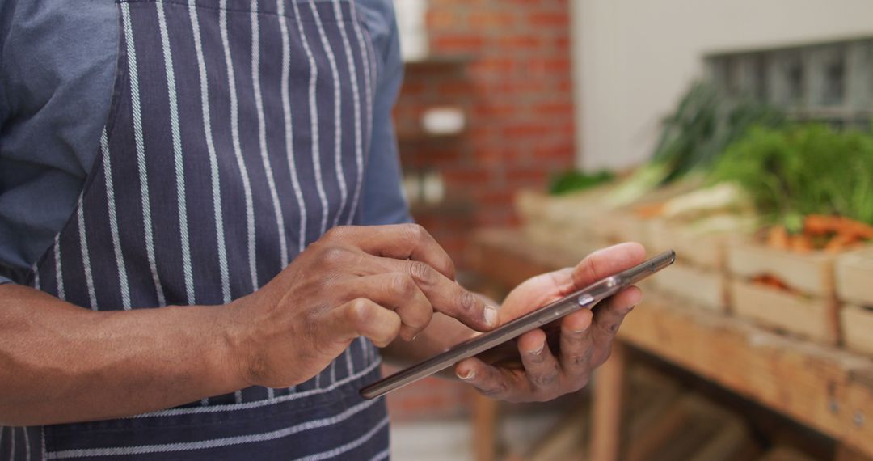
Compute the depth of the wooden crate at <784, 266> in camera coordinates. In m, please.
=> 2.83 metres
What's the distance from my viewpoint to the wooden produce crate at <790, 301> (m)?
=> 2.79 metres
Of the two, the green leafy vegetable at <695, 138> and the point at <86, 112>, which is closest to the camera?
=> the point at <86, 112>
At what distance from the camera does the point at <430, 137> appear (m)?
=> 5.11 metres
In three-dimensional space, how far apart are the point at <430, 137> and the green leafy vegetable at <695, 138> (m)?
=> 1.42 metres
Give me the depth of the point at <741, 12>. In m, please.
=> 4.04 metres
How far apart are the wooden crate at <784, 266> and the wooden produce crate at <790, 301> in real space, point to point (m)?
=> 0.08 metres
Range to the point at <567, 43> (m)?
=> 5.42 metres
